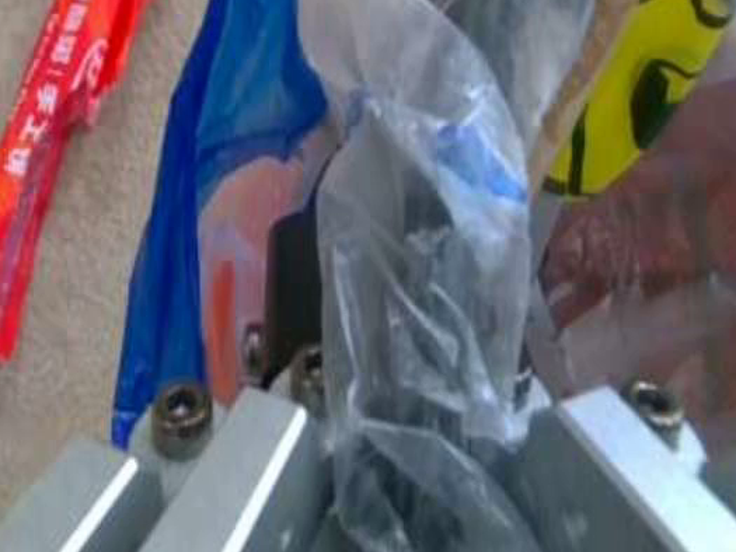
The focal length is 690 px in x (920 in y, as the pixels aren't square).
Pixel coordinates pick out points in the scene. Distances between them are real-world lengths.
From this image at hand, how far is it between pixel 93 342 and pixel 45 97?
111 millimetres

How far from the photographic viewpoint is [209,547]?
0.236ft

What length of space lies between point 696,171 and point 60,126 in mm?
319

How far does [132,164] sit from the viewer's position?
16.46 inches

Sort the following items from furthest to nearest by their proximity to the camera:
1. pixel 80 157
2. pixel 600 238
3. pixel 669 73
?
pixel 80 157
pixel 600 238
pixel 669 73

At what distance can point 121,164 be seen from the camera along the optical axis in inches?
16.27

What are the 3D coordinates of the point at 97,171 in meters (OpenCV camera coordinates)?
(-0.166, -0.048, 0.405)

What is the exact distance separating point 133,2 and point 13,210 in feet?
0.378

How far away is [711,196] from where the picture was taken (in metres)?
0.216

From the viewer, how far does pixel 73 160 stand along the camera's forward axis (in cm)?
39.6

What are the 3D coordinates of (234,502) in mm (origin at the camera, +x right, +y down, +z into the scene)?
(-15, 19, 77)

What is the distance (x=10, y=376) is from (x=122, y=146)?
0.400 ft

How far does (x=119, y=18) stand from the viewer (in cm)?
37.9

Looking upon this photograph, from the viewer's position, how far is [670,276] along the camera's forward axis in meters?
0.222

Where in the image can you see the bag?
(415, 261)

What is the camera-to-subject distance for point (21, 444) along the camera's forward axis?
1.212 feet

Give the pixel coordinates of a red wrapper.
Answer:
[51, 105]

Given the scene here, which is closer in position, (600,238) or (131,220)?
(600,238)
